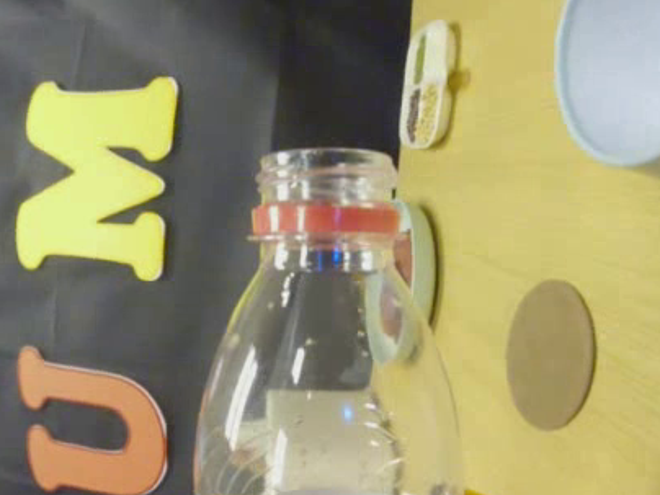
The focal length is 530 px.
Quick one: the small oval dish located at 427,84 or the round brown coaster located at 551,353, which is farther out from the camera?
(a) the round brown coaster
(b) the small oval dish
b
Which one is deeper in the image, the bottle located at 325,448 or the spot at pixel 461,306?
(a) the bottle located at 325,448
(b) the spot at pixel 461,306
b
Distance of the spot at pixel 562,448 from the lens?
(a) 18 cm
(b) 53 cm
(c) 25 cm
(d) 37 cm
c
Depth of the spot at pixel 151,481 from the viewer?
(a) 80 cm
(b) 116 cm
a
